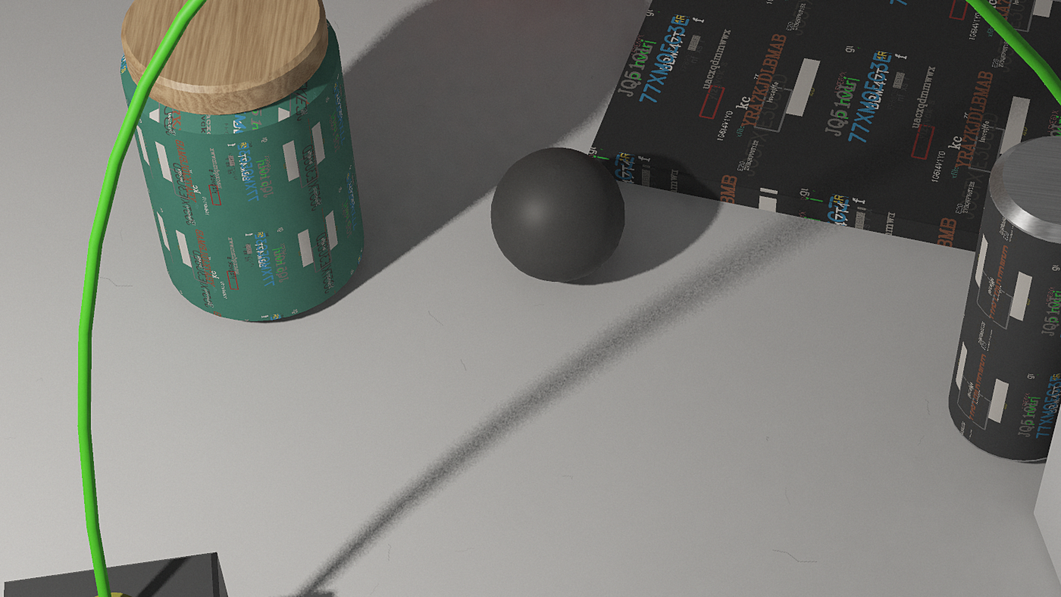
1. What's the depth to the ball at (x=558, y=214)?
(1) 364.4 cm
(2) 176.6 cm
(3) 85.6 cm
3
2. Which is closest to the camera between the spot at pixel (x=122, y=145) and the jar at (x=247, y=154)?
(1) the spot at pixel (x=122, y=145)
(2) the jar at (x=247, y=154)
1
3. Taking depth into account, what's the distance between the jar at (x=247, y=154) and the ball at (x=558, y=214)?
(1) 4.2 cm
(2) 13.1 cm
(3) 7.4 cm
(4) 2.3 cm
2
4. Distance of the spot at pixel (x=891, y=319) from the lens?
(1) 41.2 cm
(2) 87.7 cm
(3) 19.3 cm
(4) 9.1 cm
2
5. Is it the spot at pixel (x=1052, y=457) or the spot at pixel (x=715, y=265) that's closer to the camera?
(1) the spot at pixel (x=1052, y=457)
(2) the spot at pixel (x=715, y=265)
1
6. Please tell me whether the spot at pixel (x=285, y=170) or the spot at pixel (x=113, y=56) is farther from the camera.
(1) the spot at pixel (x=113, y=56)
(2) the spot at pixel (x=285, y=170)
1
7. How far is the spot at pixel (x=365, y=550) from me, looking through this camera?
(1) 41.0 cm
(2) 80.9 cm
2
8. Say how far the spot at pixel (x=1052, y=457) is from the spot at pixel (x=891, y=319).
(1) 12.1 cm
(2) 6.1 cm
1
